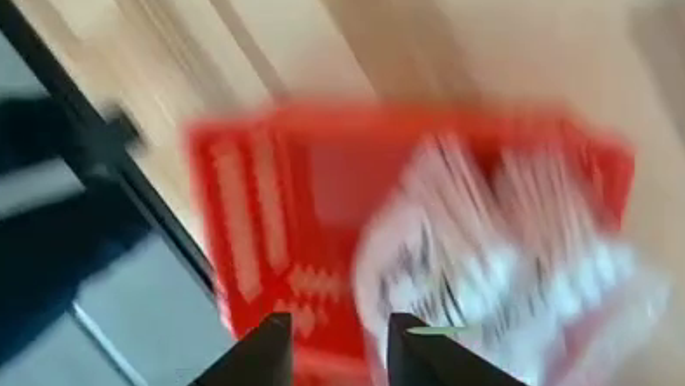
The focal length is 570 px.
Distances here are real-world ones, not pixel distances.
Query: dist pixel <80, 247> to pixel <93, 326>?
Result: 0.98 meters
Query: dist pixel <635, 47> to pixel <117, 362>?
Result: 1.85 meters
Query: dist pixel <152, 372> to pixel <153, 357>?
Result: 0.08 meters
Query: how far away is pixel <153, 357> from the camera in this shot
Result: 1.68 meters
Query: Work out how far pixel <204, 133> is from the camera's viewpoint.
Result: 0.21 meters
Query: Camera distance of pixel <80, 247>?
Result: 0.86 meters
